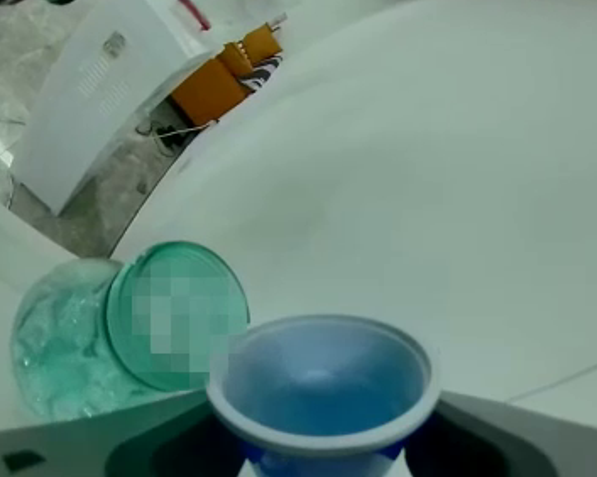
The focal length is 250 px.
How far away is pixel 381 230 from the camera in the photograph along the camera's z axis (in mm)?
229

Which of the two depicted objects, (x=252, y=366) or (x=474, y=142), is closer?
(x=252, y=366)

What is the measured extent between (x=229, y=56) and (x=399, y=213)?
5.752 ft

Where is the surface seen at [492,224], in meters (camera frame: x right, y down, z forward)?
(0.151, -0.014, 0.167)

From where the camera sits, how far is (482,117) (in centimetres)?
25.6

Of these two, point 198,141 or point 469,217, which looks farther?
point 198,141

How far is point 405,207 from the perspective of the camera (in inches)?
9.11

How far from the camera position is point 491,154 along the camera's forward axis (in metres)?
0.212

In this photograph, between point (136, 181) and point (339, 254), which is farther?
point (136, 181)

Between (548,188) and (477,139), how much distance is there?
10.7 centimetres

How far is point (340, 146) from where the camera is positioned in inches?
15.29

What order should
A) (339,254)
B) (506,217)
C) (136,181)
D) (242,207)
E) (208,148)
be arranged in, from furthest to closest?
(136,181)
(208,148)
(242,207)
(339,254)
(506,217)

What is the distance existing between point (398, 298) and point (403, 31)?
1179 millimetres

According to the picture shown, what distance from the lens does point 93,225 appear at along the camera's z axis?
0.990m

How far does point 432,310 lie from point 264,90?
1582 mm

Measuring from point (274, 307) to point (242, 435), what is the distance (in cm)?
18.8

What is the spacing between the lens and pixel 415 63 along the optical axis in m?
0.501

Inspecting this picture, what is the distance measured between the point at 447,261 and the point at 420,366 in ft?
0.414

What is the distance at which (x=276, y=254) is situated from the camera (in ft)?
0.969

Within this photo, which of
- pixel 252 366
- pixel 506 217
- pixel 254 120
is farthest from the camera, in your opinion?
pixel 254 120

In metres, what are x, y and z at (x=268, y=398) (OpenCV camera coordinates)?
(-0.013, 0.064, 0.091)

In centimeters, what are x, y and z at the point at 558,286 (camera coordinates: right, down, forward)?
(16.2, 2.7, 11.1)

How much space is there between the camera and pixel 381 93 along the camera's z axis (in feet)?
1.517
